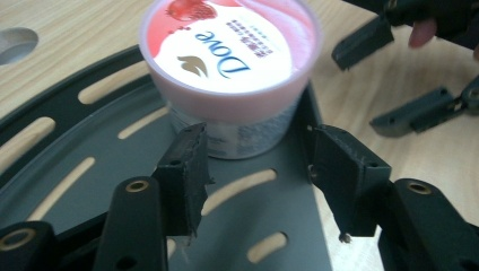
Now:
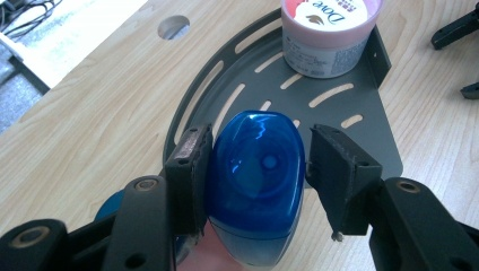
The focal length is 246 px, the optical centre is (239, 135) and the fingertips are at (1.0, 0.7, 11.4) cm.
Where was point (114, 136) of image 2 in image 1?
out of view
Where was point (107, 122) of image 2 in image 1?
out of view
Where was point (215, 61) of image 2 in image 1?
[28, 115]
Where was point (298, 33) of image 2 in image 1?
[166, 90]
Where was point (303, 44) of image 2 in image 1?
[179, 109]
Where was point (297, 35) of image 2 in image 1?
[166, 93]
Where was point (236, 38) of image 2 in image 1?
[74, 82]
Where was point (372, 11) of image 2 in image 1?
[299, 61]
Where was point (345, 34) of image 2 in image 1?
[249, 100]
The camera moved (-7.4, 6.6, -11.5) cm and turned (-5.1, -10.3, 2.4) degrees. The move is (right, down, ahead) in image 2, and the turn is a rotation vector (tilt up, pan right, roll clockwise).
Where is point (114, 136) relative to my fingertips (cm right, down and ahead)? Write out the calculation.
Same point in image 1: out of view, so can't triangulate
Estimated depth ≈ 29.6 cm
Right of the camera = (x − centre x) × depth ÷ focal length = (114 − 239) × 29.6 ÷ 246 = -15.0 cm
Down from the camera = (y − centre y) × depth ÷ focal length = (136 − 135) × 29.6 ÷ 246 = 0.1 cm
Offset = (right, down, depth) − fingertips = (-15.0, 0.1, 29.6) − (1.0, 0.7, 11.4) = (-16.0, -0.6, 18.2) cm
Is that point where the fingertips would close? no
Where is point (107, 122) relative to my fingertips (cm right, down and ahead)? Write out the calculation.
Same point in image 1: out of view, so can't triangulate
Estimated depth ≈ 30.6 cm
Right of the camera = (x − centre x) × depth ÷ focal length = (107 − 239) × 30.6 ÷ 246 = -16.4 cm
Down from the camera = (y − centre y) × depth ÷ focal length = (122 − 135) × 30.6 ÷ 246 = -1.6 cm
Offset = (right, down, depth) − fingertips = (-16.4, -1.6, 30.6) − (1.0, 0.7, 11.4) = (-17.4, -2.3, 19.2) cm
Is that point where the fingertips would close? no
